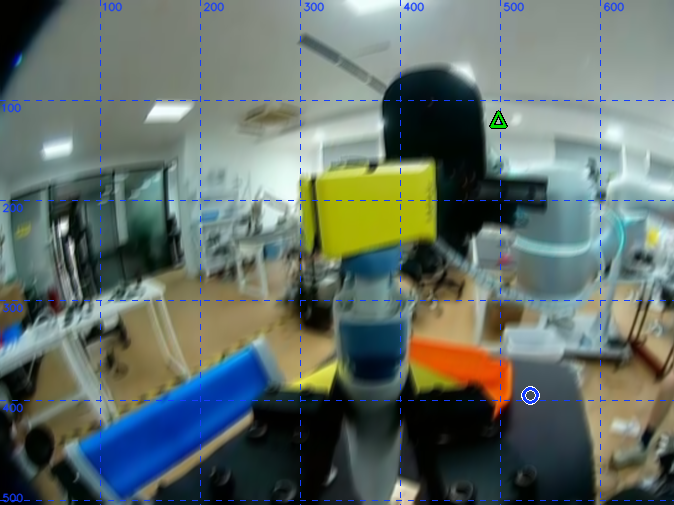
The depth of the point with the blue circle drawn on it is 1.4 ft.
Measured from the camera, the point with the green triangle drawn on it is 10.9 ft away.
